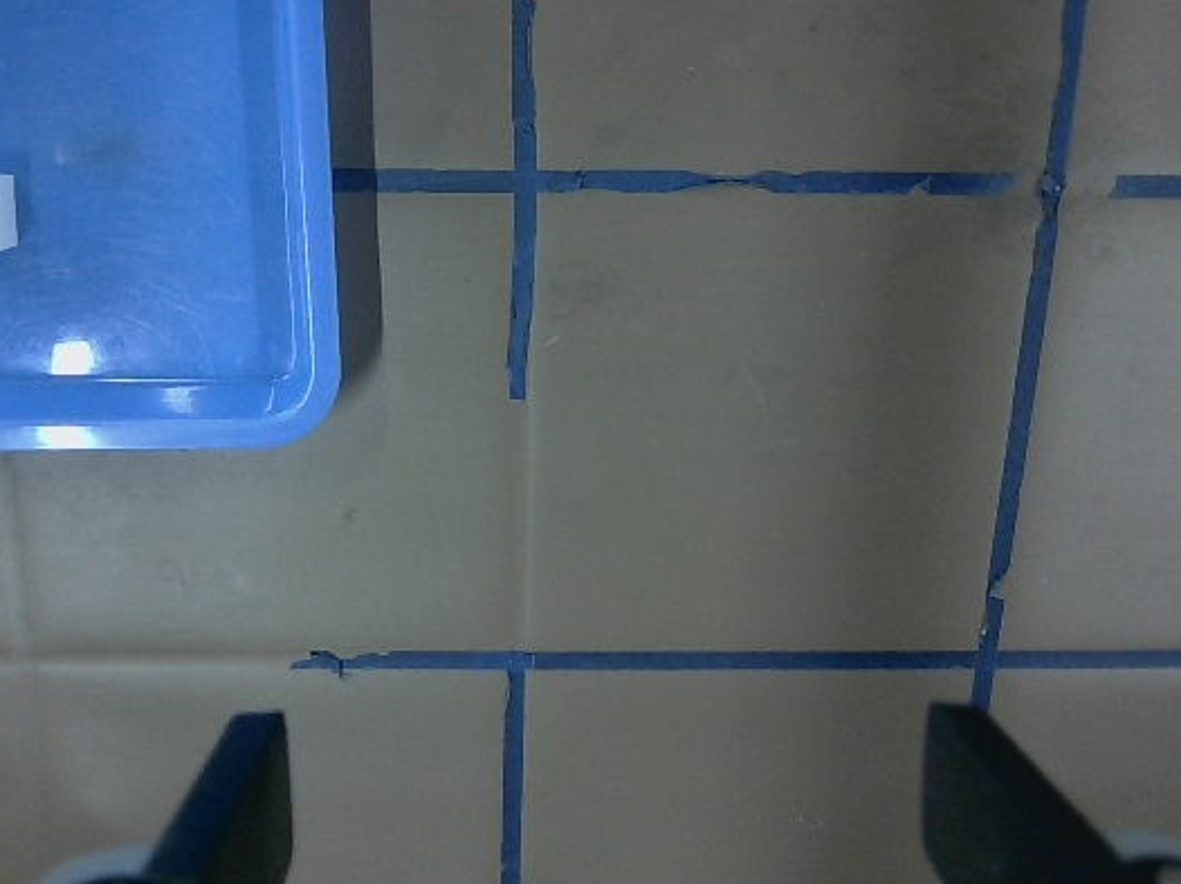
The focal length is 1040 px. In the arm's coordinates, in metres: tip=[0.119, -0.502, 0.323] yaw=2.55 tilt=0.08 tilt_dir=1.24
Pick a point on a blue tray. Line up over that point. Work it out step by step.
Blue tray: pixel (61, 5)
Spot straight below the gripper: (539, 353)
Offset right in the picture ≈ -0.199 m
Offset up in the picture ≈ 0.157 m
Picture right, in the arm's axes = (cos(yaw), sin(yaw)) = (cos(2.55), sin(2.55)) = (-0.830, 0.558)
Picture up, in the arm's axes = (-sin(yaw), cos(yaw)) = (-0.558, -0.830)
Move = offset right × picture right + offset up × picture up = -0.199 × (-0.830, 0.558) + 0.157 × (-0.558, -0.830) = (0.078, -0.241) m
Goal = tip + move = (0.119, -0.502) + (0.078, -0.241) = (0.197, -0.743) m
Length of the move = √(0.078² + (-0.241)²) = 0.253 m
Lined up before moving (within 0.02 m)? 0.253 ≥ 0.02, so no
